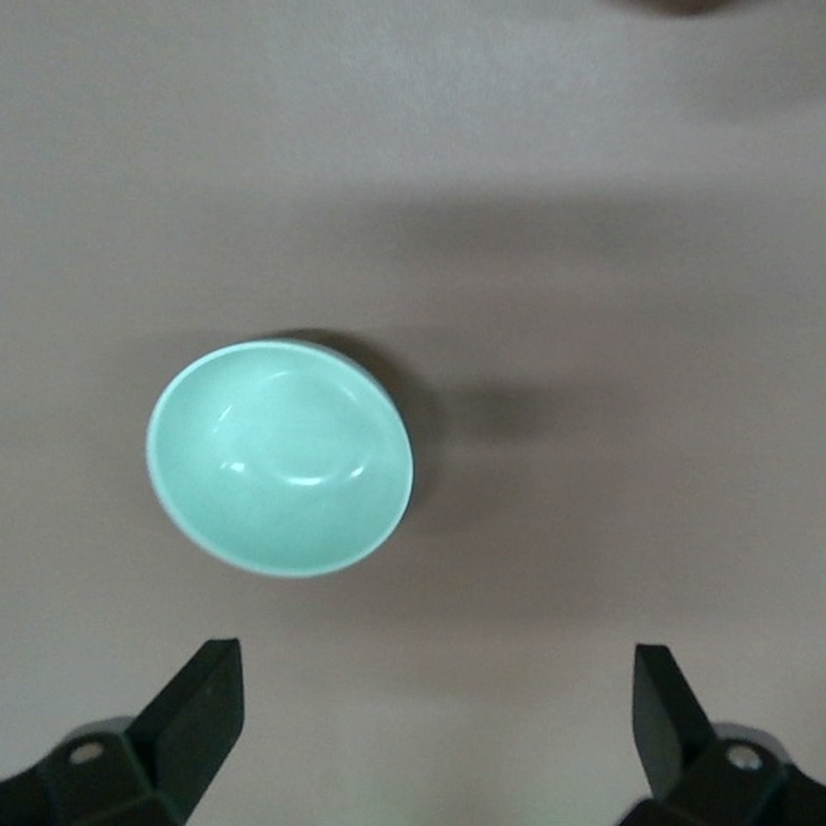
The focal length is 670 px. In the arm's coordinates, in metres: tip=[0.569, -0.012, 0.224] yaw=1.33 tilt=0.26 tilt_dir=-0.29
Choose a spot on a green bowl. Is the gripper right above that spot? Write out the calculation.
Green bowl: at (279, 448)
Spot straight below the gripper: (468, 371)
Gap right in the image ≈ -0.112 m
Gap up in the image ≈ -0.044 m
Image right, in the arm's axes = (cos(yaw), sin(yaw)) = (cos(1.33), sin(1.33)) = (0.238, 0.971)
Image up, in the arm's axes = (-sin(yaw), cos(yaw)) = (-0.971, 0.238)
Move = gap right × image right + gap up × image up = -0.112 × (0.238, 0.971) + (-0.044) × (-0.971, 0.238) = (0.016, -0.119) m
Goal = tip + move = (0.569, -0.012) + (0.016, -0.119) = (0.585, -0.131) m
Length of the move = √(0.016² + (-0.119)²) = 0.120 m
Lined up (within 0.02 m)? 0.120 ≥ 0.02, so no
